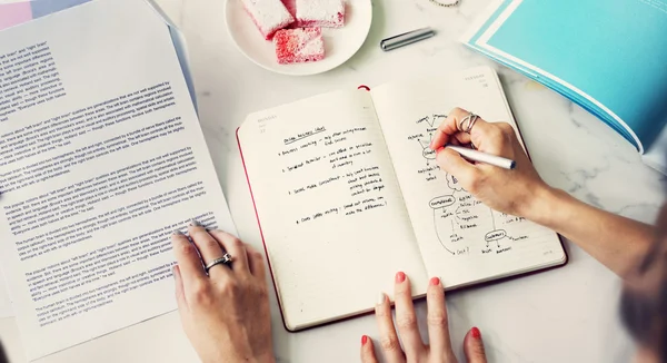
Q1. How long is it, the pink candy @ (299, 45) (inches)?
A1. 2 inches.

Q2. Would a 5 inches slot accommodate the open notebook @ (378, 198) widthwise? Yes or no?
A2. No.

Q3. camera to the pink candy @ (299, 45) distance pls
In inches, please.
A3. 35 inches.

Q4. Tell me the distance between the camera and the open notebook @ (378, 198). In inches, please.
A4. 33 inches.

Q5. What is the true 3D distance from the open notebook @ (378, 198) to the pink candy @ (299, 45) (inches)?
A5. 7 inches.

